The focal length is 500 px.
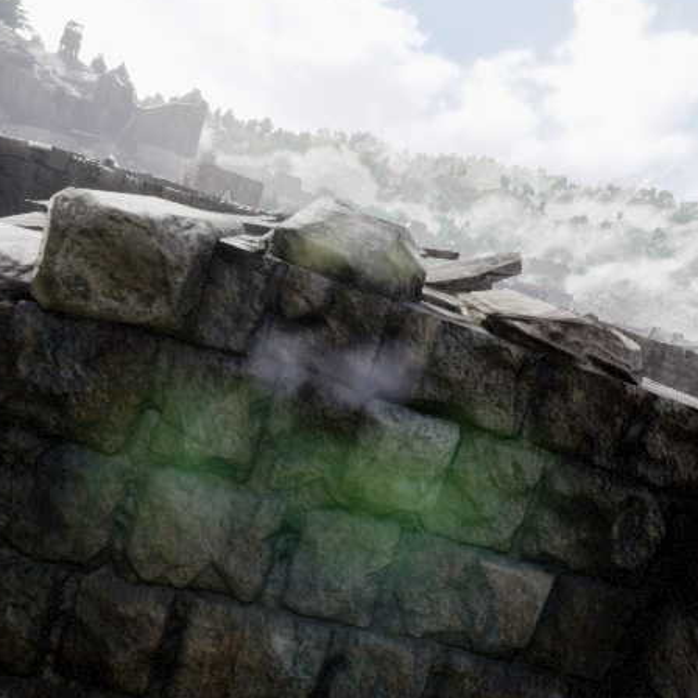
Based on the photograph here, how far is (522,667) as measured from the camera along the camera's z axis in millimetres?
2049

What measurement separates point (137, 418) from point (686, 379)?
2705 centimetres

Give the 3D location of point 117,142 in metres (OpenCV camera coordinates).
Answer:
(-34.92, -31.35, 72.70)

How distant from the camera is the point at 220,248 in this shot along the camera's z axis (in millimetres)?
1545

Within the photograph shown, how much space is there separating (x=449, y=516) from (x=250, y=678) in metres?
0.95

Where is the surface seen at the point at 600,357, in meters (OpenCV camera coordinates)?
(0.90, 0.02, 1.79)

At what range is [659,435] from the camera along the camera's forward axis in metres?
1.87

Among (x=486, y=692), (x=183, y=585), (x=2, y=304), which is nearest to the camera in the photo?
(x=2, y=304)

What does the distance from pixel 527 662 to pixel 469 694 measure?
252mm

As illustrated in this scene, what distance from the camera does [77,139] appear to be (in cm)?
6615

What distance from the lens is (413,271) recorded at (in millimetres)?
1858

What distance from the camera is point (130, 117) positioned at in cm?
7533

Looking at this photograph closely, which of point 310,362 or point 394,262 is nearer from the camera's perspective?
point 310,362

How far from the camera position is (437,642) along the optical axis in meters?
1.98

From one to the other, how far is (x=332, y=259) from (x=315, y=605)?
1.25 m

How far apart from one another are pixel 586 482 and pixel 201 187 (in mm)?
44246

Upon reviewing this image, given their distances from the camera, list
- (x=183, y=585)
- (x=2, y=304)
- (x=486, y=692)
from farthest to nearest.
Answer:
(x=486, y=692)
(x=183, y=585)
(x=2, y=304)

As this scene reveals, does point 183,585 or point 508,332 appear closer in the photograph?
point 508,332

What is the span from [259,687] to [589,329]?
1779mm

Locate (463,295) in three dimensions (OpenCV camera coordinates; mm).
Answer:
(458, -221, 1975)

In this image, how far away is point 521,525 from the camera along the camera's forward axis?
1.90 m

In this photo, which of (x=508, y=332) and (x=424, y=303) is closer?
(x=508, y=332)

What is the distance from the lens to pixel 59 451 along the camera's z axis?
168 centimetres
